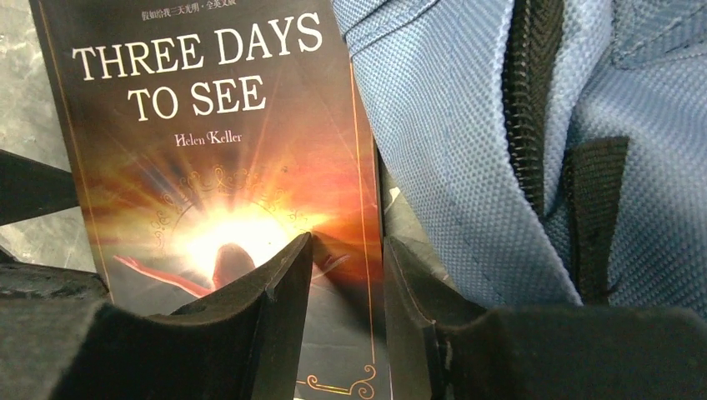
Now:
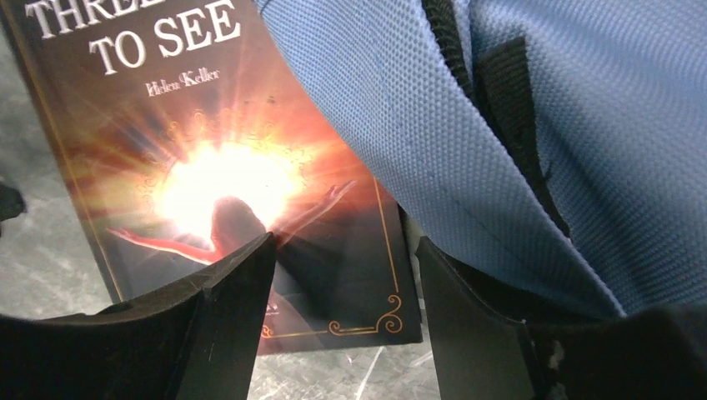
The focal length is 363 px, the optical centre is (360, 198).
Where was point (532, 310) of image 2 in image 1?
on the gripper
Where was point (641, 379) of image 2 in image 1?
on the gripper
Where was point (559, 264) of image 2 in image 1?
moved
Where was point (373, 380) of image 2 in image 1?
out of view
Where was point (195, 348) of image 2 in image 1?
on the gripper
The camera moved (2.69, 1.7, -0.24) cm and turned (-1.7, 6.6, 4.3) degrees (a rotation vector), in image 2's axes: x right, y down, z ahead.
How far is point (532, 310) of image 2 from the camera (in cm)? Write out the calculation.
Same point in image 1: it moves with the camera, so can't triangulate
Depth by eye ~ 7.4 cm
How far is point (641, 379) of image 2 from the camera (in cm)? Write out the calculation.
Same point in image 1: it moves with the camera, so can't triangulate
Depth by eye ~ 3.6 cm
